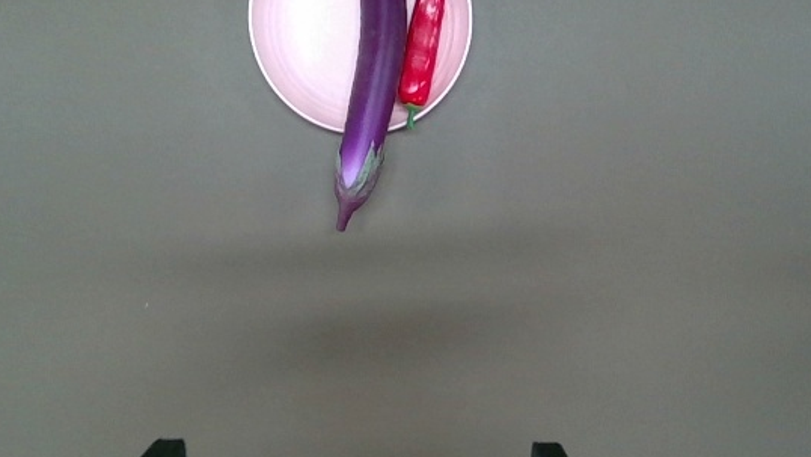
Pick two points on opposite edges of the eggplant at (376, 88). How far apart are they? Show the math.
Real size: about 3.5 cm
Opposite edges: (353, 86), (395, 91)
Apparent size = sqrt((395 - 353)^2 + (91 - 86)^2) = 42 px
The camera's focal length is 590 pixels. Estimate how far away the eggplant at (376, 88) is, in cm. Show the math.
Distance = focal length * real size / apparent size = 590 * 3.5 / 42 = 49.2 cm
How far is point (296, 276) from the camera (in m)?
0.58
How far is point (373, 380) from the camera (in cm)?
60.1
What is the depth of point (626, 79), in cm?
55.9
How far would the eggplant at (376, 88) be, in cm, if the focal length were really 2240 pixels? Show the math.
Distance = focal length * real size / apparent size = 2240 * 3.5 / 42 = 186.7 cm
